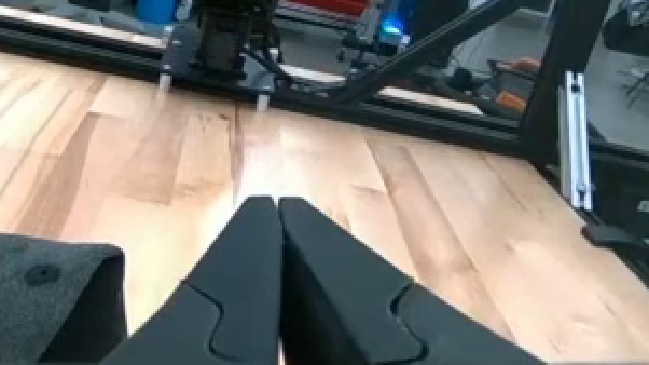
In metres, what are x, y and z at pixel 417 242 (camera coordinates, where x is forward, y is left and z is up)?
(0.582, -0.071, -0.047)

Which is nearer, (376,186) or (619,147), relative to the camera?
(376,186)

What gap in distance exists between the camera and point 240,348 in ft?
0.21

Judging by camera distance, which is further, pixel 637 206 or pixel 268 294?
pixel 637 206

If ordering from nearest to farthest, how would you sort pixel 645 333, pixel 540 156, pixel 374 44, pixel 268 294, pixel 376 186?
pixel 268 294
pixel 645 333
pixel 376 186
pixel 540 156
pixel 374 44

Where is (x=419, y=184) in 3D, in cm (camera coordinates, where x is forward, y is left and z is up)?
(69.7, -8.8, 0.0)

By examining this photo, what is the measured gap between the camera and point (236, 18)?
74.2 centimetres

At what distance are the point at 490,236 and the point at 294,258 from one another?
56.7 centimetres

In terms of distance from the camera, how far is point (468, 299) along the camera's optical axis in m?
0.53

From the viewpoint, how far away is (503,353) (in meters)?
0.07

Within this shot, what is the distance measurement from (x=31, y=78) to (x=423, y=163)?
41.5 cm

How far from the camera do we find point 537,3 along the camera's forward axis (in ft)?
2.55

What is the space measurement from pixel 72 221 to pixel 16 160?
93mm

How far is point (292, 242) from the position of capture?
0.09 m

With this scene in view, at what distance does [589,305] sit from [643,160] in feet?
1.20

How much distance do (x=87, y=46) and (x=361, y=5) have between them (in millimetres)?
3930

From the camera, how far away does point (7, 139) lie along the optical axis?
54.3 centimetres

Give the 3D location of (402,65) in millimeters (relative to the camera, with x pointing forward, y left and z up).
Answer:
(791, -84, 131)

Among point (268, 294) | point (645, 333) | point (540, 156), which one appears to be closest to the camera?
point (268, 294)

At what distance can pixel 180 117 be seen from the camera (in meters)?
0.68

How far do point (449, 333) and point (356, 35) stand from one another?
15.137 feet

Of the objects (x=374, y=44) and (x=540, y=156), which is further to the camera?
(x=374, y=44)

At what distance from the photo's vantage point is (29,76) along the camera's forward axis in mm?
678
